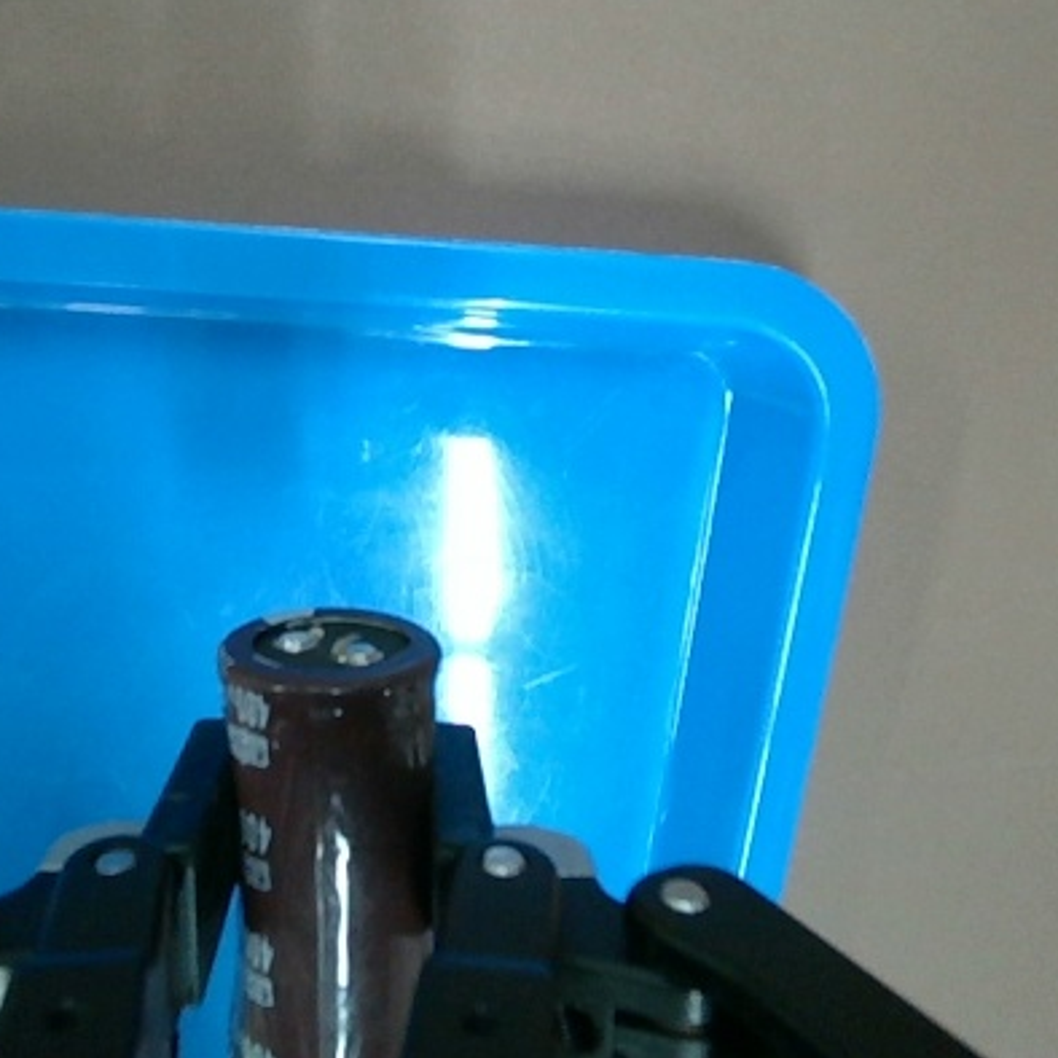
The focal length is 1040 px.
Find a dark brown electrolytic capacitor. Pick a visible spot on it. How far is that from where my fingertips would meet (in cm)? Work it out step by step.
Where the fingertips would meet: at (332, 821), depth ≈ 16.4 cm
Dark brown electrolytic capacitor: at (331, 699), depth ≈ 12.7 cm
Ahead = object depth - fingertip depth = 12.7 - 16.4 = -3.7 cm
Right of the fingertips ≈ 0.2 cm
Down from the fingertips ≈ -2.9 cm
Straight-line distance = √(ahead² + right² + down²) = √((-3.7)² + 0.2² + (-2.9)²) = 4.7 cm
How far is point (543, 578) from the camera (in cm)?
26.8
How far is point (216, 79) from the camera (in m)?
0.23
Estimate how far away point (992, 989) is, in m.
0.32
